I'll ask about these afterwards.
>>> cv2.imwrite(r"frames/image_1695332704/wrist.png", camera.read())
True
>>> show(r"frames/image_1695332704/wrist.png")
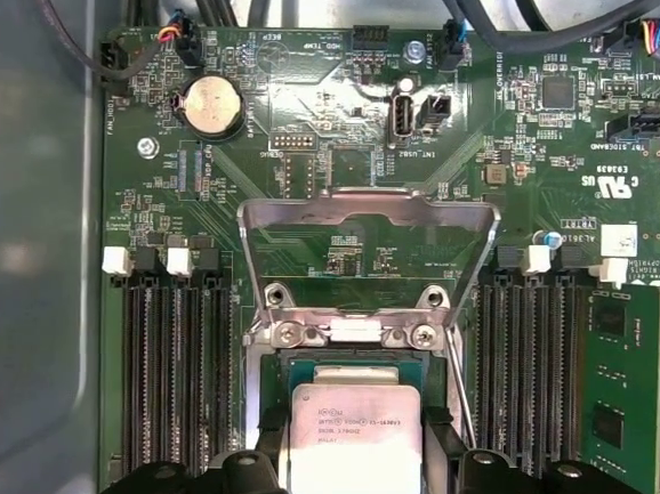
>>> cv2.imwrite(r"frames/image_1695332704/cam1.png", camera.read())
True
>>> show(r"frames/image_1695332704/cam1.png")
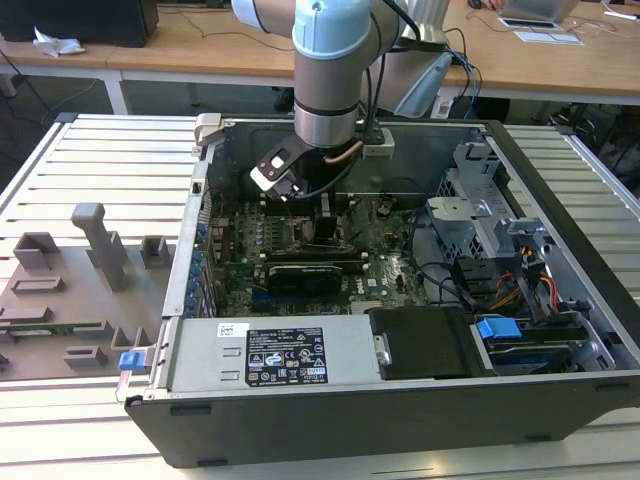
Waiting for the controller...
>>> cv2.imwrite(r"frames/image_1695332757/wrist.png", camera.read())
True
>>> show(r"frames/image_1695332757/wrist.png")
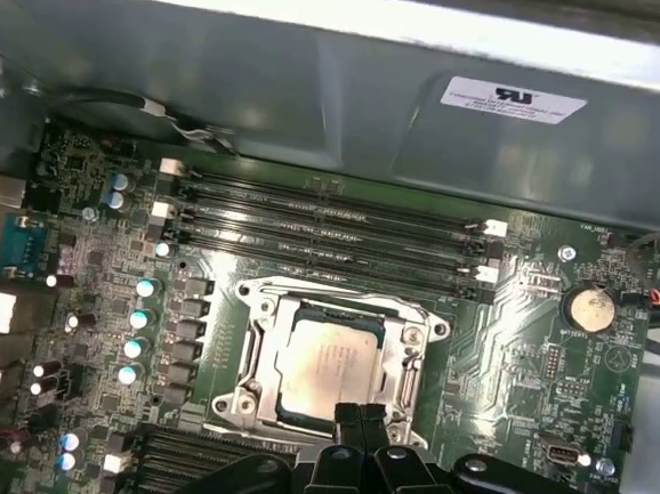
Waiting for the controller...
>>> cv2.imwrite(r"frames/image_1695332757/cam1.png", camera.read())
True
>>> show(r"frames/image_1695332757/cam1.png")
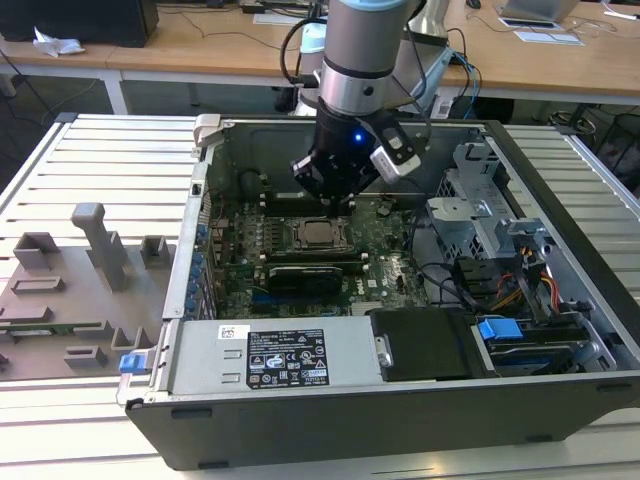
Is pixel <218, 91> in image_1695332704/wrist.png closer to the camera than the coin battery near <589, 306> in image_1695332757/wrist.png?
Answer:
yep
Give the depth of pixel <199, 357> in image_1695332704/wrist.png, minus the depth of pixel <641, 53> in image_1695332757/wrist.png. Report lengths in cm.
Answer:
9.1
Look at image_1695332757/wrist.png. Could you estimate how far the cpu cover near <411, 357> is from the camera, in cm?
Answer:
20.7
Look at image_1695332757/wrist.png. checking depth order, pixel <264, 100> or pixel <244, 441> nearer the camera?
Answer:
pixel <264, 100>
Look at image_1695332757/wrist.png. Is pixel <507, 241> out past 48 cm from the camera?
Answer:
nope
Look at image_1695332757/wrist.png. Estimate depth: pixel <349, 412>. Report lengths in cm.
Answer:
15.0
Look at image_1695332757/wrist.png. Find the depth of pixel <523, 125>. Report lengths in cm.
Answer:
12.0
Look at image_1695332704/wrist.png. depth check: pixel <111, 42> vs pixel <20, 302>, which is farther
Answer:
pixel <111, 42>
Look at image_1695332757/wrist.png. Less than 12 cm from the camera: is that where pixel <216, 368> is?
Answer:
nope
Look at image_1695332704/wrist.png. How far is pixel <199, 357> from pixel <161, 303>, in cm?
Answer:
2.3
